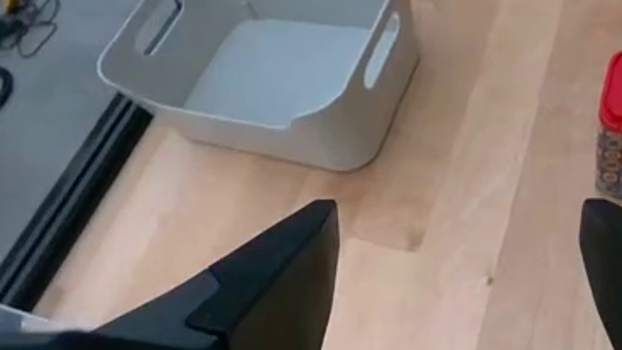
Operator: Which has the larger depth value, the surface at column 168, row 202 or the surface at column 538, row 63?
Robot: the surface at column 168, row 202
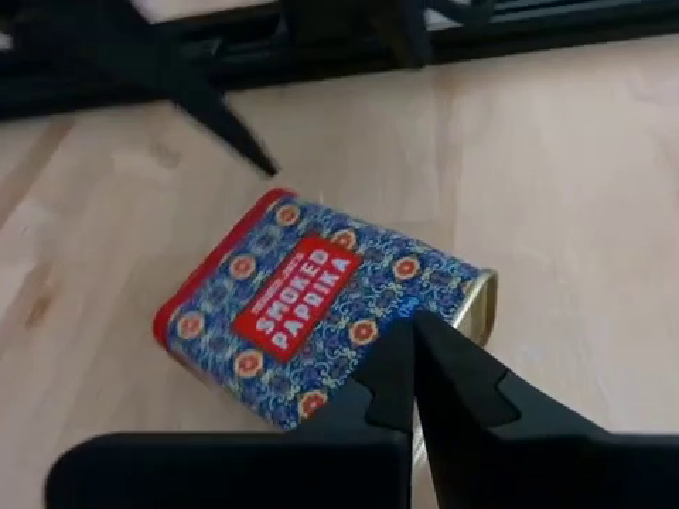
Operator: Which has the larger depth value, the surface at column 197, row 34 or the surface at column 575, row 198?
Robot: the surface at column 197, row 34
